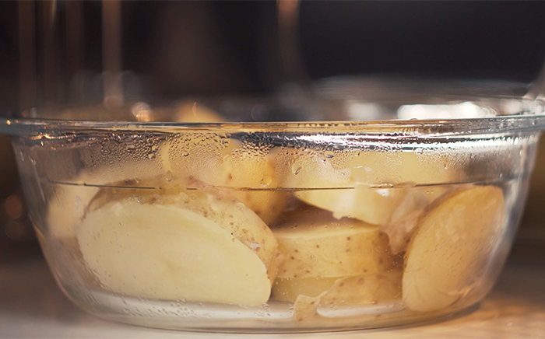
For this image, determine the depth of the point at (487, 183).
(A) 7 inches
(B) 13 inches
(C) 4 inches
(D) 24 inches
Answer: (B) 13 inches
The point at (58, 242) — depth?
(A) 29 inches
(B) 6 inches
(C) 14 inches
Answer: (C) 14 inches
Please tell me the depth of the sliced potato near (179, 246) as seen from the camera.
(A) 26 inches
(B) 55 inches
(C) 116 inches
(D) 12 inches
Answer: (D) 12 inches
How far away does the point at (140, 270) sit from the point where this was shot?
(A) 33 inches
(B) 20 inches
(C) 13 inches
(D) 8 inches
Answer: (C) 13 inches
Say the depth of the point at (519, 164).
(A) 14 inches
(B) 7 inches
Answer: (A) 14 inches
